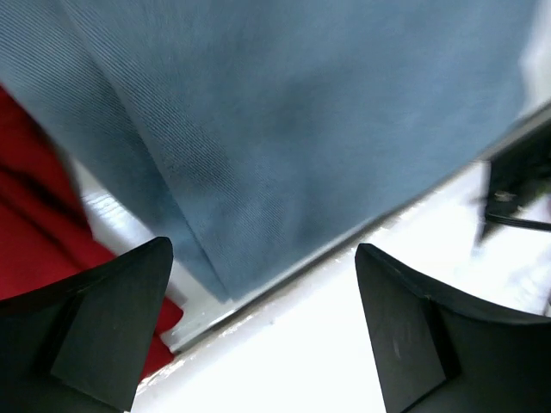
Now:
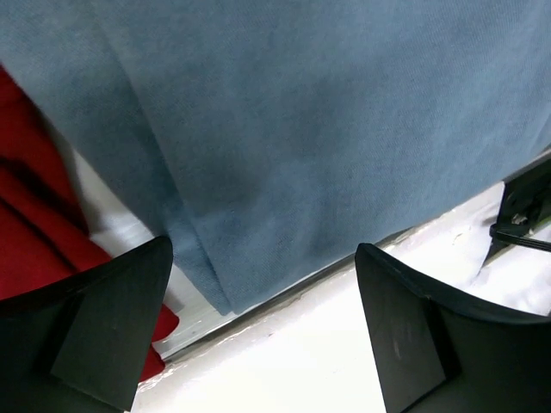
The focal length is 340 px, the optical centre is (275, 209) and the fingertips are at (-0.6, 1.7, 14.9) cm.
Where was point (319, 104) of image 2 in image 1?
[290, 100]
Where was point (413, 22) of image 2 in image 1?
[368, 20]
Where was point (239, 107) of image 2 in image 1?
[217, 109]
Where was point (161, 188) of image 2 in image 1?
[154, 188]
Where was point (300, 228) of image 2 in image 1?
[287, 216]
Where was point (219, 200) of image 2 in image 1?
[207, 195]
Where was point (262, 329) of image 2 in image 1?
[263, 317]
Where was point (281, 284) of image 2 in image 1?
[274, 271]
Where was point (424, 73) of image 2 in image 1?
[384, 65]
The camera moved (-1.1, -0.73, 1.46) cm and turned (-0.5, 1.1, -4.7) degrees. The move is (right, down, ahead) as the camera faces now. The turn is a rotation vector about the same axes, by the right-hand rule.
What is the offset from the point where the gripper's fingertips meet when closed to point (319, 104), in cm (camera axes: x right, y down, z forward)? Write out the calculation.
Match in image 1: (290, 100)
Lens distortion: small
With the camera's turn undone = (290, 100) rotated by (0.5, -1.1, 4.7) degrees = (293, 98)
Disparity in x = 293 - 319 = -26 px
Pixels from centre = 293 - 275 = 18 px
Depth = (focal length * move right - pixels from centre * move ahead) / disparity = (340 * (-1.1) - 18 * 1.46) / (-26) = (-374 - 26.28) / (-26) = -400.28 / (-26) = 15.4 cm
Right of the camera = (x - centre x) * depth / focal length = (319 - 275) * 15.4 / 340 = 2.0 cm
Down from the camera = (y - centre y) * depth / focal length = (104 - 209) * 15.4 / 340 = -4.8 cm
From the fingertips = (right, down, depth) - fingertips = (2.0, -4.8, 15.4) - (-0.6, 1.7, 14.9) = (2.6, -6.5, 0.5) cm
Between the fingers? no
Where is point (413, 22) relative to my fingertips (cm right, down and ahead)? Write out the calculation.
Match in image 1: (368, 20)
Lens distortion: small
With the camera's turn undone = (368, 20) rotated by (0.5, -1.1, 4.7) degrees = (377, 25)
Disparity in x = 377 - 413 = -36 px
Pixels from centre = 377 - 275 = 102 px
Depth = (focal length * move right - pixels from centre * move ahead) / disparity = (340 * (-1.1) - 102 * 1.46) / (-36) = (-374 - 148.92) / (-36) = -522.92 / (-36) = 14.5 cm
Right of the camera: about 6.0 cm
Down from the camera: about -8.1 cm
From the fingertips = (right, down, depth) - fingertips = (6.0, -8.1, 14.5) - (-0.6, 1.7, 14.9) = (6.6, -9.8, -0.4) cm
Between the fingers? no
